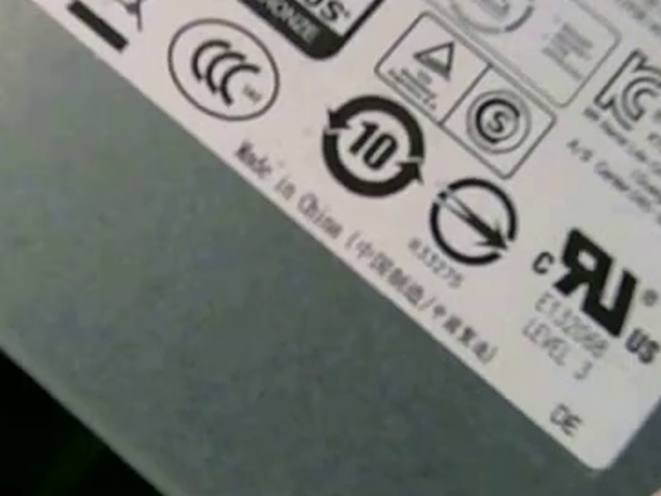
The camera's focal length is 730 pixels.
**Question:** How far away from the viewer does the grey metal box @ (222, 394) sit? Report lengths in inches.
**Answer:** about 1.8 in

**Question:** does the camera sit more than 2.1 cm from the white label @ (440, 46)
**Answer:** yes

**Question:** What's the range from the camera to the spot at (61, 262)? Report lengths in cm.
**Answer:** about 4.6 cm

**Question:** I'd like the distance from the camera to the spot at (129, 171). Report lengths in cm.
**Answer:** about 4.7 cm

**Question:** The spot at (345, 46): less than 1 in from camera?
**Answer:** no

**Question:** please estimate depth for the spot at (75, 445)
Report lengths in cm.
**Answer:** about 17.8 cm

